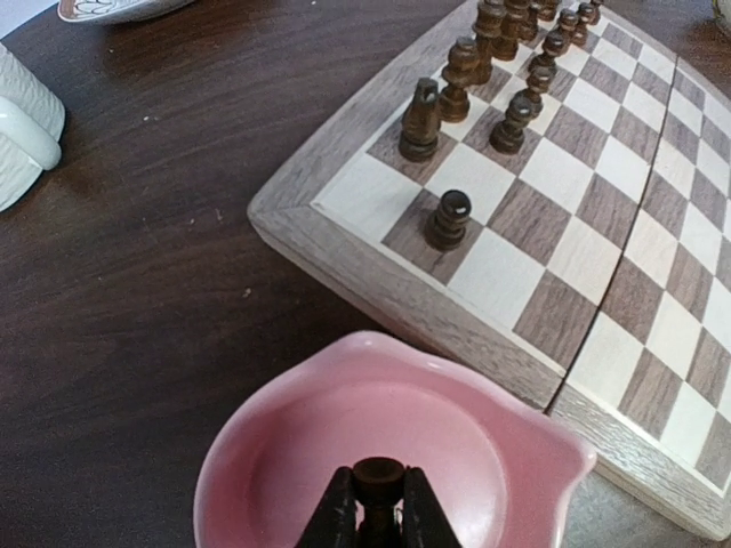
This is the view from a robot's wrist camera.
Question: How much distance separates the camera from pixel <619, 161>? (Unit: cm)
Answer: Somewhere near 16.1cm.

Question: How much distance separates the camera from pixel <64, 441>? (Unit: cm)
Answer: Somewhere near 14.2cm.

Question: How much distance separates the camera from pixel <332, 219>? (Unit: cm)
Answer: Somewhere near 14.9cm.

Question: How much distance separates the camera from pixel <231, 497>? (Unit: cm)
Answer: Somewhere near 12.3cm.

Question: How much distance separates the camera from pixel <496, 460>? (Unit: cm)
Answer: Somewhere near 13.6cm.

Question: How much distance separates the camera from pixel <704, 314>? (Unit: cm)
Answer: Somewhere near 14.0cm.

